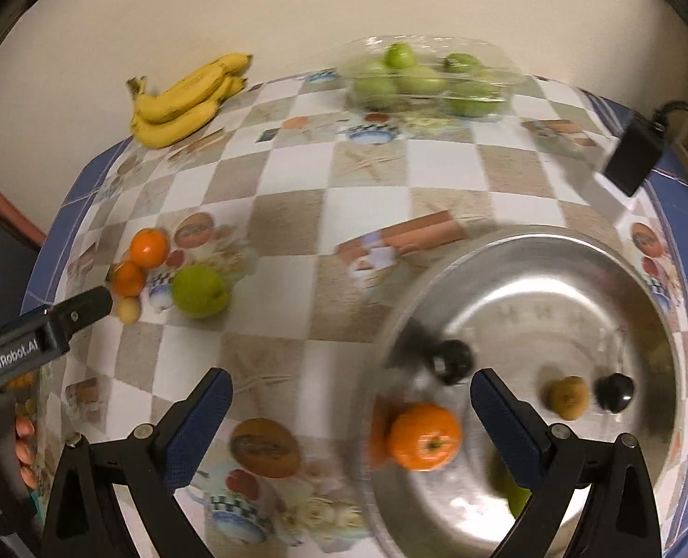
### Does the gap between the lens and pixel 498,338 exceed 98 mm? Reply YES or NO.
YES

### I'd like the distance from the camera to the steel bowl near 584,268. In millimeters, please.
approx. 143 mm

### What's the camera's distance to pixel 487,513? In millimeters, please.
approx. 112 mm

